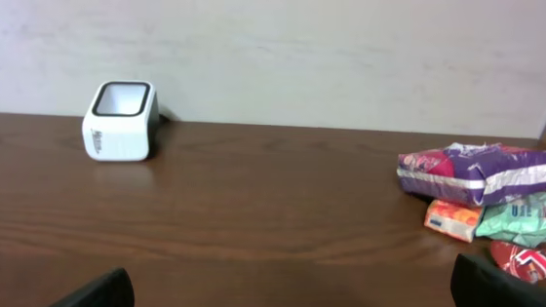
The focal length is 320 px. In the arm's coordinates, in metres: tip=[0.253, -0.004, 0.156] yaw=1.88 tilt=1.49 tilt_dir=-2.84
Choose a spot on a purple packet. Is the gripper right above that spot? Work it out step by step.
Purple packet: at (475, 172)
Spot straight below the gripper: below the image
Error right in the image ≈ 0.206 m
Error up in the image ≈ 0.228 m
Image right, in the arm's axes = (cos(yaw), sin(yaw)) = (cos(1.88), sin(1.88)) = (-0.304, 0.953)
Image up, in the arm's axes = (-sin(yaw), cos(yaw)) = (-0.953, -0.304)
Move = error right · image right + error up · image up = 0.206 · (-0.304, 0.953) + 0.228 · (-0.953, -0.304) = (-0.280, 0.127) m
Target = tip + move = (0.253, -0.004) + (-0.280, 0.127) = (-0.027, 0.123) m
Length of the move = √((-0.280)² + 0.127²) = 0.307 m
Lined up (within 0.02 m)? 0.307 ≥ 0.02, so no
